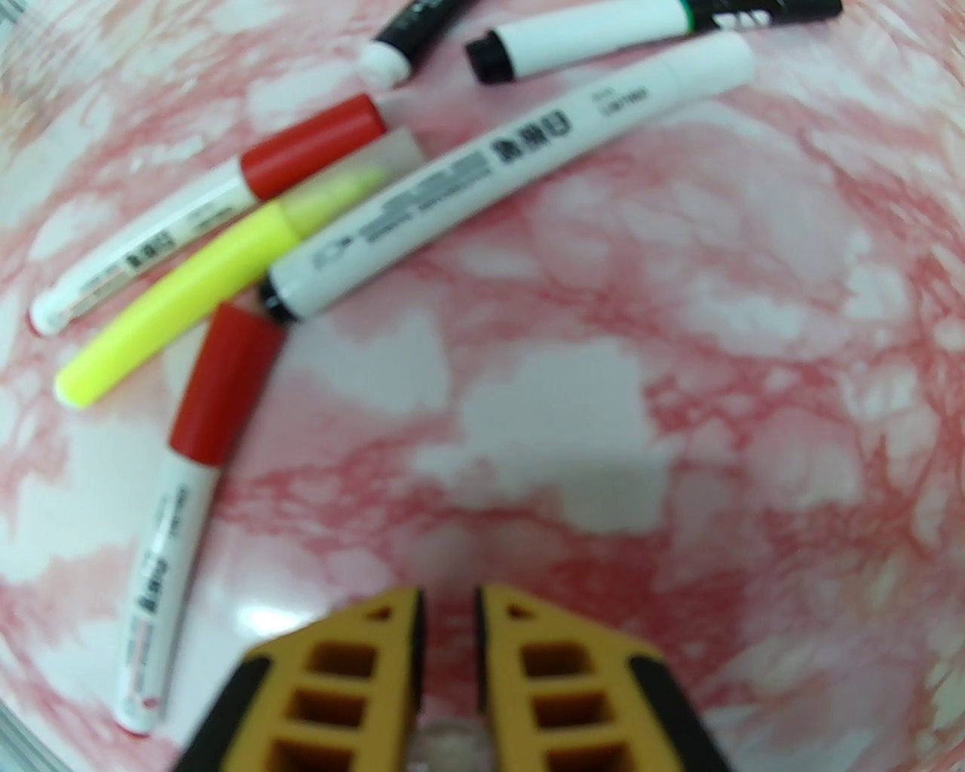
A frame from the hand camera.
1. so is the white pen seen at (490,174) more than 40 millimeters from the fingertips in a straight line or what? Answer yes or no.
yes
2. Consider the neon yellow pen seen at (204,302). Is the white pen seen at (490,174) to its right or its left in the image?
right
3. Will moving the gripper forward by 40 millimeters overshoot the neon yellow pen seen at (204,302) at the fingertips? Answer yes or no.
no
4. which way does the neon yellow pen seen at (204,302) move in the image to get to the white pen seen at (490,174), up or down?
up
